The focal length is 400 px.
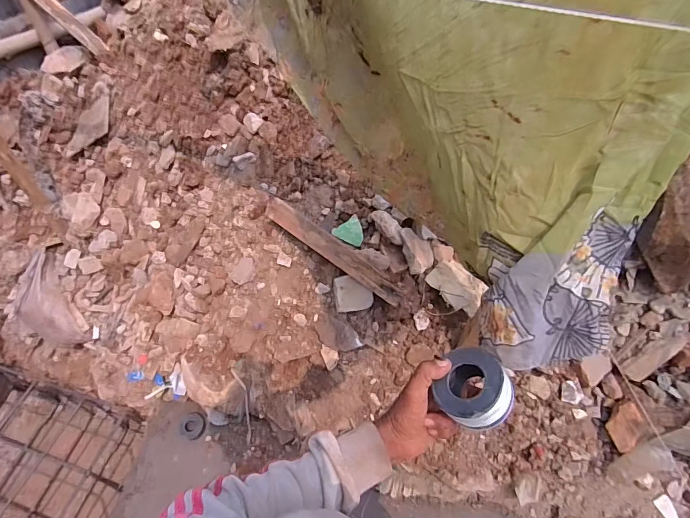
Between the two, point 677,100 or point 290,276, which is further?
point 290,276

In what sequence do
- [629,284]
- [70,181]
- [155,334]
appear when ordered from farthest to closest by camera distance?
1. [70,181]
2. [155,334]
3. [629,284]

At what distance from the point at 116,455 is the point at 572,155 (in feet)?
7.93

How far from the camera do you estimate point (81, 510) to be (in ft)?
6.13

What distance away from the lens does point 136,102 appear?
1.58 m

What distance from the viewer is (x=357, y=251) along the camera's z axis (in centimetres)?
125.9

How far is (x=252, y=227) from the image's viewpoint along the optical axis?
1330 mm

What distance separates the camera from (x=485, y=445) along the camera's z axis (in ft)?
4.31

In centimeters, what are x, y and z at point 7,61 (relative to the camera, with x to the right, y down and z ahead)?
(-147.3, -85.8, 176.7)

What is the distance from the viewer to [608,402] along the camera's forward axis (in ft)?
4.41

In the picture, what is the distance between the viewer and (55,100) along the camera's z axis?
1703 mm

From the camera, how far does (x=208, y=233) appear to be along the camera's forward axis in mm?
1413

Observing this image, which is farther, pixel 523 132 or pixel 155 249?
pixel 155 249

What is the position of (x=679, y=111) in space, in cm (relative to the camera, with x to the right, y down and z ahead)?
(30.3, -13.3, 36.4)

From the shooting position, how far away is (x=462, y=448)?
129.7 cm

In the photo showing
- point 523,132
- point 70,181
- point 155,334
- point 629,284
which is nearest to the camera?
point 523,132

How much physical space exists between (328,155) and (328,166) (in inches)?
1.45

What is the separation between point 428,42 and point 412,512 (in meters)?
1.43

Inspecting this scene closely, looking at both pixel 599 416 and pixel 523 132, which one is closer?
pixel 523 132

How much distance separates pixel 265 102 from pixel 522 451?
4.868ft

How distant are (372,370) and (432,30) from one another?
1044mm

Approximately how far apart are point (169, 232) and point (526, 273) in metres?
1.36

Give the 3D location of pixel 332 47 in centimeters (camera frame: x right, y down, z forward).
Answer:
(-2.2, -35.9, 68.7)
